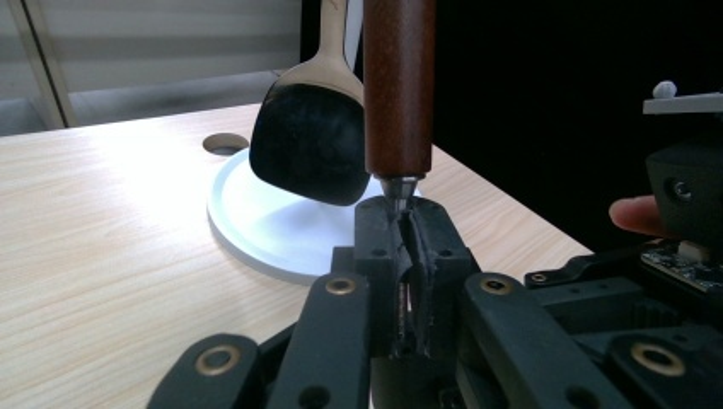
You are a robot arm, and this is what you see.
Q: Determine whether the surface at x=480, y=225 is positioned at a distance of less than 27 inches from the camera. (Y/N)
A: Y
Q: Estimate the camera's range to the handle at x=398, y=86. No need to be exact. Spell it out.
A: four inches
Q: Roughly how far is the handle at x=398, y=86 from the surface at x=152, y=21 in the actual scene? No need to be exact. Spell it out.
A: fifty-eight inches
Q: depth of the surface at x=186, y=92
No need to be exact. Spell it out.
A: seventy-three inches
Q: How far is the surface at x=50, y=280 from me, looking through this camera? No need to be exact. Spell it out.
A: ten inches
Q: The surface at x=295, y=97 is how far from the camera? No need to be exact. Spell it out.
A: ten inches
